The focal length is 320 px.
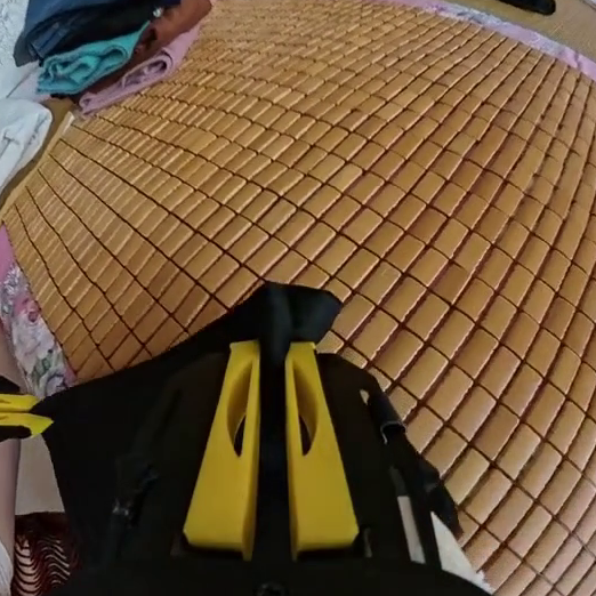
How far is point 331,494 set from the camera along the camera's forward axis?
0.06 metres

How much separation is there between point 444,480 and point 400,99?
0.39 metres

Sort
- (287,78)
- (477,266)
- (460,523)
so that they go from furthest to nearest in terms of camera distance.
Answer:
1. (287,78)
2. (477,266)
3. (460,523)

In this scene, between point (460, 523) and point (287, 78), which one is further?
point (287, 78)

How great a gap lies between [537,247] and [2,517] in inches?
26.70

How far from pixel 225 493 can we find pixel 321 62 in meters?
0.51

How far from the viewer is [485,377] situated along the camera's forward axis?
20.5cm

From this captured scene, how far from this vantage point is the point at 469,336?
0.725 feet

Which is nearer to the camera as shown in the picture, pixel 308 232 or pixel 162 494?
pixel 162 494

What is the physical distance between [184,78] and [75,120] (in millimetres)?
260

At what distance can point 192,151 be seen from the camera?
1.176 feet

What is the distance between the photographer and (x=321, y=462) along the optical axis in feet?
0.23

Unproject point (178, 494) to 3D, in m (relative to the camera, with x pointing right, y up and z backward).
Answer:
(-0.026, -0.042, -0.058)

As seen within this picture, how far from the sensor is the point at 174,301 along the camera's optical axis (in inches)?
10.75

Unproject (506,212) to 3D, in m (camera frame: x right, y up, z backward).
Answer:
(0.189, 0.082, -0.258)

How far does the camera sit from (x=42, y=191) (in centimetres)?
42.4

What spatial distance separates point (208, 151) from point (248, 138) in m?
0.05

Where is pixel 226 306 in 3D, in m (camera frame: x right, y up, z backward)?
(-0.059, -0.007, -0.262)

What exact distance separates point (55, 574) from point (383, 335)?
0.52 m

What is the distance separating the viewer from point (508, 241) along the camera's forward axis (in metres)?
0.25

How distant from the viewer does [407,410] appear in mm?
206

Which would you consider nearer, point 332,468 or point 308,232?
point 332,468

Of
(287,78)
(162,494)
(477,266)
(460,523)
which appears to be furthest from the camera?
(287,78)
